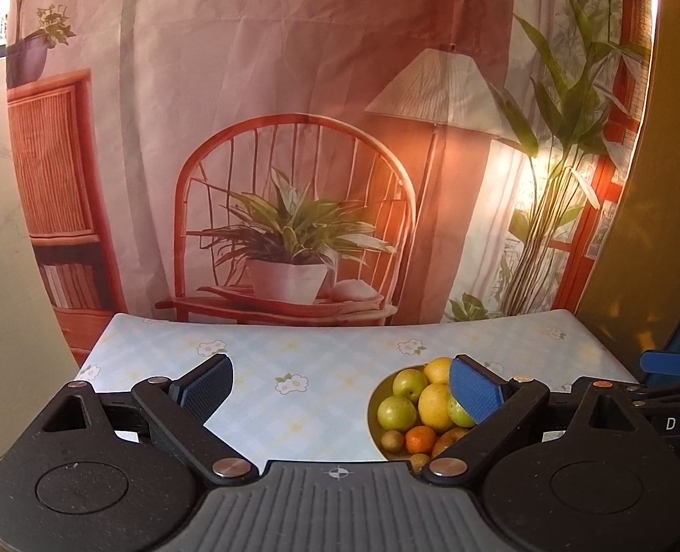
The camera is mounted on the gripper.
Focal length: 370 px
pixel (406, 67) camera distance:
469 mm.
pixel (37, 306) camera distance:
684 mm.
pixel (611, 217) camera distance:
659 mm.
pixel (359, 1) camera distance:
407 mm.
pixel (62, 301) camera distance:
587 mm.
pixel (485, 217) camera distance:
632 mm.
